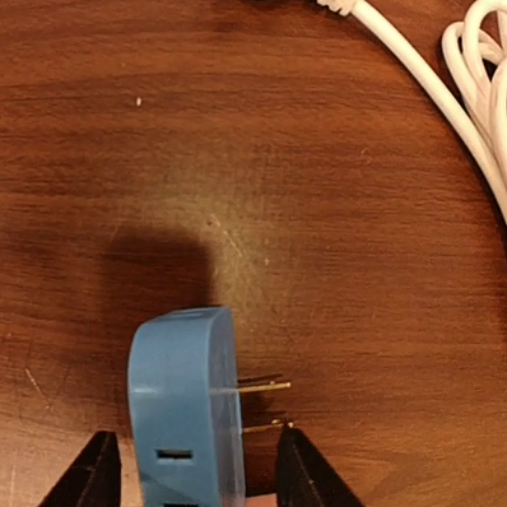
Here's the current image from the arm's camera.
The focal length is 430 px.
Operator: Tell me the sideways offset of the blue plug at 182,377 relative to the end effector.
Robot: left by 0.003 m
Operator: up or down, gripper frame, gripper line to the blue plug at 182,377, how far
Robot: up by 0.025 m
